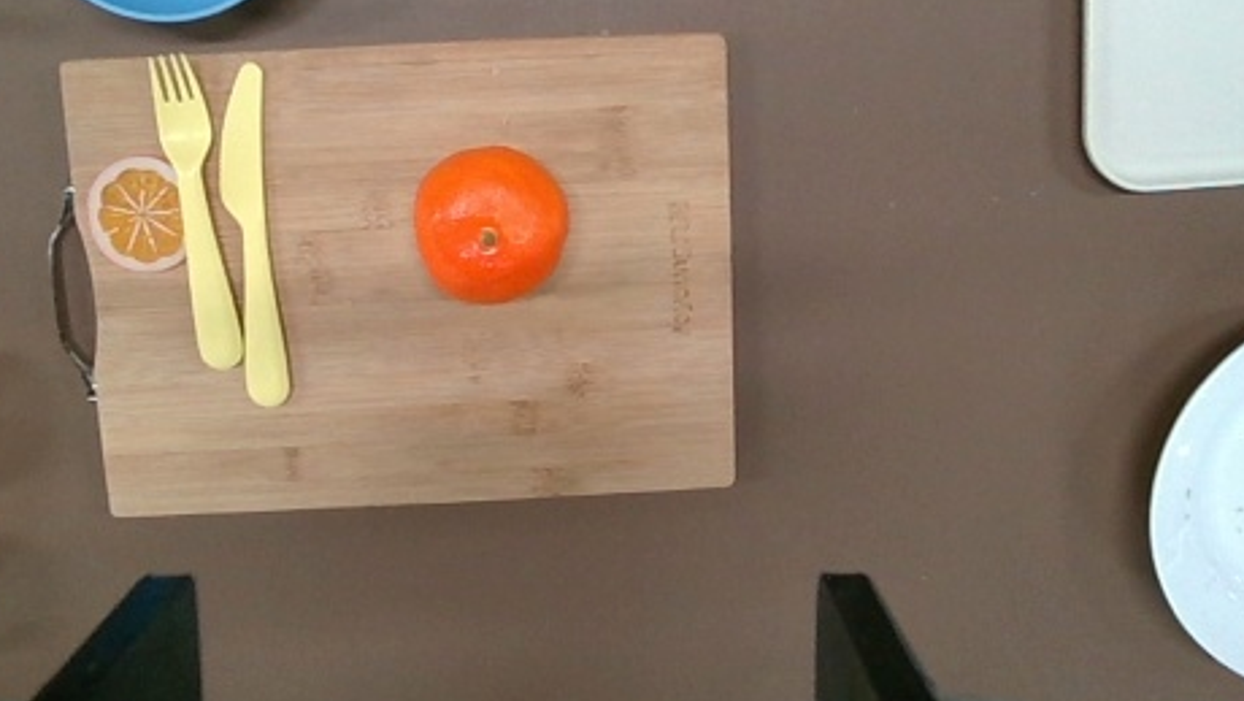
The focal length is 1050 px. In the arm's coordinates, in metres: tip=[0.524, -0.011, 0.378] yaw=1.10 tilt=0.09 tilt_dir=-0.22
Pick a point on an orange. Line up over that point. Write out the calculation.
Orange: at (493, 209)
Going straight down, the gripper lands at: (538, 216)
Offset right in the picture ≈ -0.020 m
Offset up in the picture ≈ 0.004 m
Picture right, in the arm's axes = (cos(yaw), sin(yaw)) = (cos(1.10), sin(1.10)) = (0.454, 0.891)
Picture up, in the arm's axes = (-sin(yaw), cos(yaw)) = (-0.891, 0.454)
Move = offset right * picture right + offset up * picture up = -0.020 * (0.454, 0.891) + 0.004 * (-0.891, 0.454) = (-0.013, -0.016) m
New position = tip + move = (0.524, -0.011) + (-0.013, -0.016) = (0.511, -0.027) m
Distance to move = sqrt((-0.013)^2 + (-0.016)^2) = 0.021 m
Lined up before the move (within 0.02 m)? 0.021 >= 0.02, so no
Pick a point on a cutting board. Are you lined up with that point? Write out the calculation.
Cutting board: at (588, 385)
Going straight down, the gripper lands at: (538, 216)
Offset right in the picture ≈ 0.022 m
Offset up in the picture ≈ -0.099 m
Picture right, in the arm's axes = (cos(yaw), sin(yaw)) = (cos(1.10), sin(1.10)) = (0.454, 0.891)
Picture up, in the arm's axes = (-sin(yaw), cos(yaw)) = (-0.891, 0.454)
Move = offset right * picture right + offset up * picture up = 0.022 * (0.454, 0.891) + (-0.099) * (-0.891, 0.454) = (0.098, -0.025) m
New position = tip + move = (0.524, -0.011) + (0.098, -0.025) = (0.622, -0.036) m
Distance to move = sqrt(0.098^2 + (-0.025)^2) = 0.101 m
Lined up (within 0.02 m)? 0.101 >= 0.02, so no
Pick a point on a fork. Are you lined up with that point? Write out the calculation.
Fork: at (179, 109)
Going straight down, the gripper lands at: (538, 216)
Offset right in the picture ≈ -0.176 m
Offset up in the picture ≈ 0.050 m
Picture right, in the arm's axes = (cos(yaw), sin(yaw)) = (cos(1.10), sin(1.10)) = (0.454, 0.891)
Picture up, in the arm's axes = (-sin(yaw), cos(yaw)) = (-0.891, 0.454)
Move = offset right * picture right + offset up * picture up = -0.176 * (0.454, 0.891) + 0.050 * (-0.891, 0.454) = (-0.124, -0.134) m
New position = tip + move = (0.524, -0.011) + (-0.124, -0.134) = (0.400, -0.145) m
Distance to move = sqrt((-0.124)^2 + (-0.134)^2) = 0.183 m
Lined up (within 0.02 m)? 0.183 >= 0.02, so no
